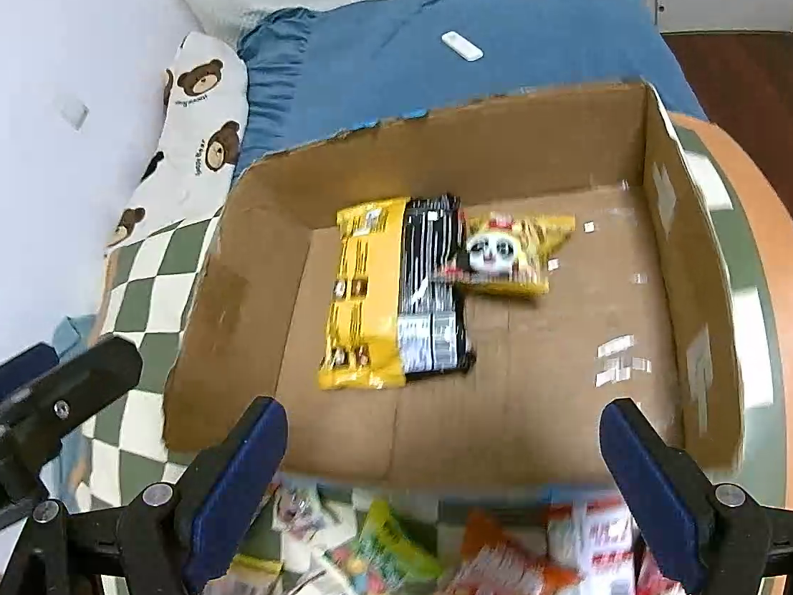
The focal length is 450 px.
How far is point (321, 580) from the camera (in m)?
0.297
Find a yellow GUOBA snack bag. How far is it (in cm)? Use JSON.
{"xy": [395, 327], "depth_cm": 32.0}
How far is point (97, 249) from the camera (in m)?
0.954
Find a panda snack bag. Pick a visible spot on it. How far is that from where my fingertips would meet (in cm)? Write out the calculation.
Where the fingertips would meet: pixel (446, 401), depth ≈ 12.9 cm
Panda snack bag: pixel (502, 256), depth ≈ 29.3 cm
Ahead = object depth - fingertip depth = 29.3 - 12.9 = 16.4 cm
Right of the fingertips ≈ 3.9 cm
Down from the fingertips ≈ -5.1 cm
Distance = √(ahead² + right² + down²) = √(16.4² + 3.9² + (-5.1)²) = 17.6 cm
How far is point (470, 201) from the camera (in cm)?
38.6
